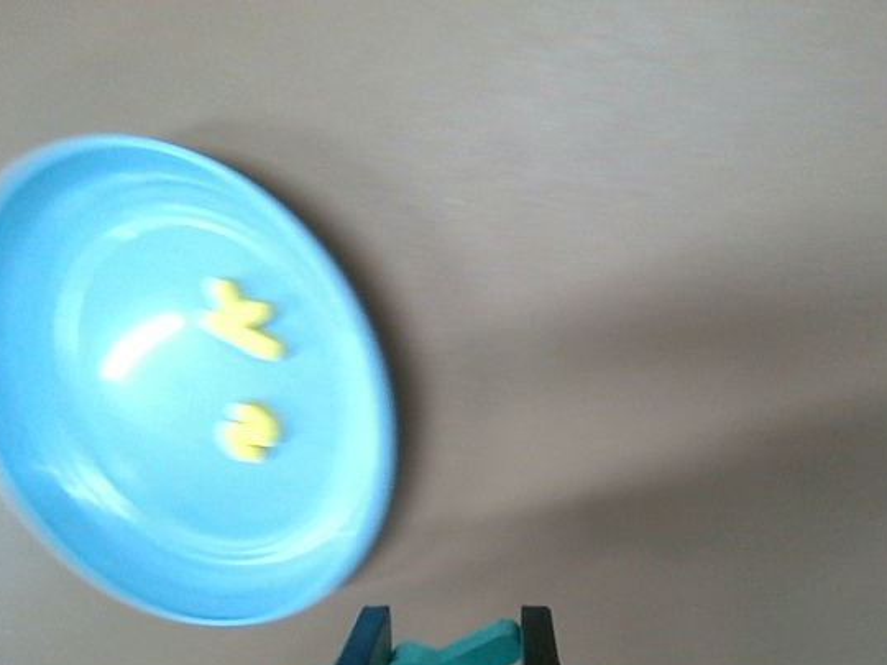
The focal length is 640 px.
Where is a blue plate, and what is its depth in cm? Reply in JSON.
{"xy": [179, 398], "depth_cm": 26.8}
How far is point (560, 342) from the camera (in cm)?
22.6
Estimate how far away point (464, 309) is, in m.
0.231
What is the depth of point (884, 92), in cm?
18.2
